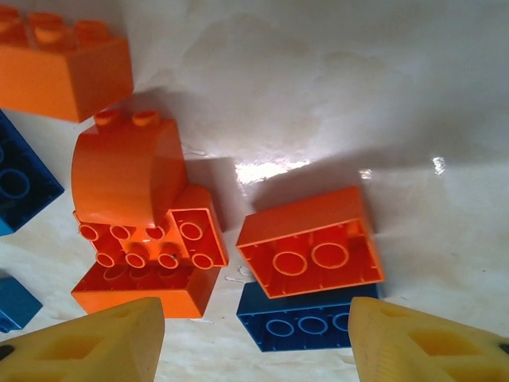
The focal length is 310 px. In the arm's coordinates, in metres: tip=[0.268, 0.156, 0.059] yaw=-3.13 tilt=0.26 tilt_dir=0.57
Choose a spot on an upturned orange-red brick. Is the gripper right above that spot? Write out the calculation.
Upturned orange-red brick: at (310, 248)
Going straight down, the gripper lands at: (273, 246)
Offset right in the image ≈ 0.013 m
Offset up in the image ≈ -0.001 m
Image right, in the arm's axes = (cos(yaw), sin(yaw)) = (cos(-3.13), sin(-3.13)) = (-1.000, -0.012)
Image up, in the arm's axes = (-sin(yaw), cos(yaw)) = (0.012, -1.000)
Move = offset right · image right + offset up · image up = 0.013 · (-1.000, -0.012) + (-0.001) · (0.012, -1.000) = (-0.013, 0.001) m
Target = tip + move = (0.268, 0.156) + (-0.013, 0.001) = (0.255, 0.157) m
Length of the move = √((-0.013)² + 0.001²) = 0.013 m
Lined up (within 0.02 m)? 0.013 < 0.02, so yes
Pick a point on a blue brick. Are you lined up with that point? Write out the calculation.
Blue brick: at (306, 326)
Going straight down, the gripper lands at: (273, 246)
Offset right in the image ≈ 0.016 m
Offset up in the image ≈ -0.049 m
Image right, in the arm's axes = (cos(yaw), sin(yaw)) = (cos(-3.13), sin(-3.13)) = (-1.000, -0.012)
Image up, in the arm's axes = (-sin(yaw), cos(yaw)) = (0.012, -1.000)
Move = offset right · image right + offset up · image up = 0.016 · (-1.000, -0.012) + (-0.049) · (0.012, -1.000) = (-0.017, 0.049) m
Target = tip + move = (0.268, 0.156) + (-0.017, 0.049) = (0.251, 0.205) m
Length of the move = √((-0.017)² + 0.049²) = 0.052 m
Lined up (within 0.02 m)? 0.052 ≥ 0.02, so no
